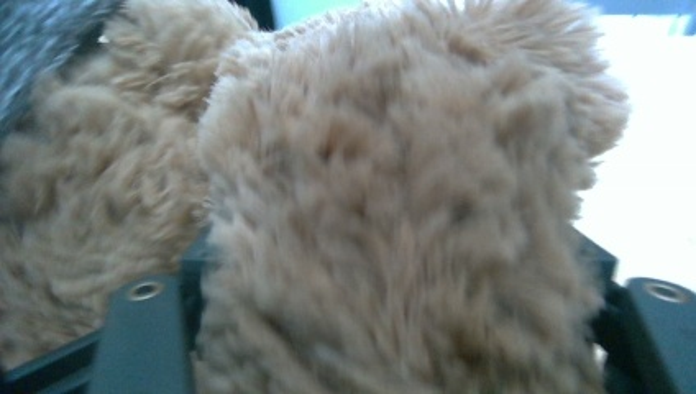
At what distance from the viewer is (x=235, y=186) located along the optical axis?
0.07 m

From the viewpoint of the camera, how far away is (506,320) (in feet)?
0.21

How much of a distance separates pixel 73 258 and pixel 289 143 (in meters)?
0.07

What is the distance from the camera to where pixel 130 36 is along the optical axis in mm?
101

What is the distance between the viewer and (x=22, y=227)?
0.10 m

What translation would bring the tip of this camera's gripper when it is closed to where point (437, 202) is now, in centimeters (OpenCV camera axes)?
(0.8, -0.5, -4.6)

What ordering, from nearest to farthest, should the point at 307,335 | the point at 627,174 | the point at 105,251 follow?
the point at 307,335
the point at 105,251
the point at 627,174

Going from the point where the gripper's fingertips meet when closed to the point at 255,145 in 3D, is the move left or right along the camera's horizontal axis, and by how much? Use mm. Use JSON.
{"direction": "left", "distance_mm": 28}

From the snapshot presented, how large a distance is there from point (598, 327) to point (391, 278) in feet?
0.13

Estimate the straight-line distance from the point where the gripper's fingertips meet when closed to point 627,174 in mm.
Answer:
171

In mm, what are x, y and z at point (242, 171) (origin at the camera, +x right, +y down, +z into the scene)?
(-22, -5, 74)

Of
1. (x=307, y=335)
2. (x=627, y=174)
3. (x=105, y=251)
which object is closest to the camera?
(x=307, y=335)

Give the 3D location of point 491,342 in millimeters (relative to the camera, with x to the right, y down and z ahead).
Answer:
(25, 26, 62)

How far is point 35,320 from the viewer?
0.10 meters

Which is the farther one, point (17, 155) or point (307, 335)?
point (17, 155)

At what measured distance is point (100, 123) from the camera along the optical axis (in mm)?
98

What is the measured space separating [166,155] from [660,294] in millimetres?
116

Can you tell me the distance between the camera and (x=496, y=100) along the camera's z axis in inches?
2.73

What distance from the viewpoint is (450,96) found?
7.0 cm

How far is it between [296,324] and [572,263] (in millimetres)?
52

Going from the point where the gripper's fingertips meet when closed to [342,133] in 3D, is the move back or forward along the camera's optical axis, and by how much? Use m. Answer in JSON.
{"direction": "back", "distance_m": 0.042}

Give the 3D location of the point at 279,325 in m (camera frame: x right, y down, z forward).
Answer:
(-0.013, 0.024, 0.067)

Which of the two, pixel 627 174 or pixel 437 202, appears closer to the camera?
pixel 437 202

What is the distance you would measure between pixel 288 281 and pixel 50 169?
80 mm

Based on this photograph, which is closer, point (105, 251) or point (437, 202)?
point (437, 202)

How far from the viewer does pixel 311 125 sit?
72 millimetres

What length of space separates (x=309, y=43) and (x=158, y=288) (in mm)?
60
